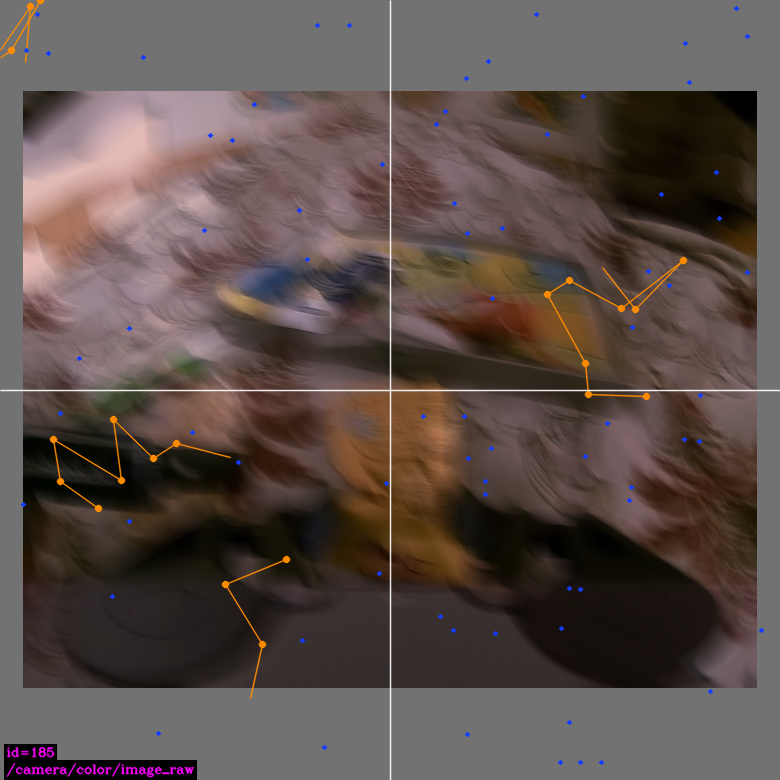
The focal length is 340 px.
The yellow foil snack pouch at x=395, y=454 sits 14.6 cm from the camera.
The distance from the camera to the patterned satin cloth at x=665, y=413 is 20.9 cm.
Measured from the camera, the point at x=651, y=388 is 21.9 cm away.
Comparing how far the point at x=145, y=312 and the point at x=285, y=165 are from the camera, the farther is the point at x=285, y=165.
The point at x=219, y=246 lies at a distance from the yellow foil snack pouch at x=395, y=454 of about 47.8 cm.
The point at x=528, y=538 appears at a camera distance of 7.4 cm.
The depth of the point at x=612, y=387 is 21.3 cm.
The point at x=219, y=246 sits 43.2 cm from the camera.
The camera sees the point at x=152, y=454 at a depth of 9.0 cm.
